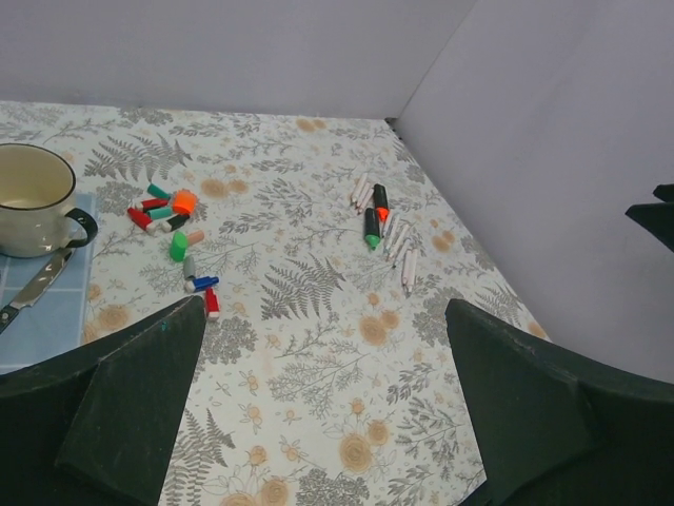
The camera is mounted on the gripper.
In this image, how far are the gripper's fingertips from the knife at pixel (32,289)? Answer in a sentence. The straight-line distance between the gripper tips and the knife at pixel (32,289) is 406 mm.
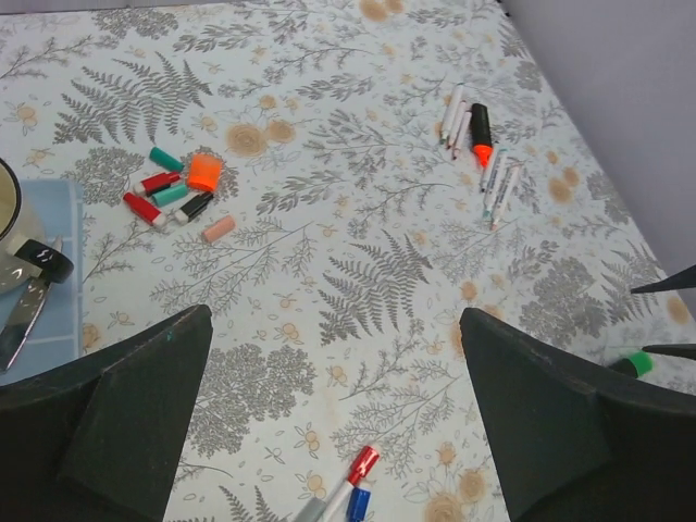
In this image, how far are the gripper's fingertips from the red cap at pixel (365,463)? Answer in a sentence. The straight-line distance between the gripper tips and the red cap at pixel (365,463) is 265 mm.
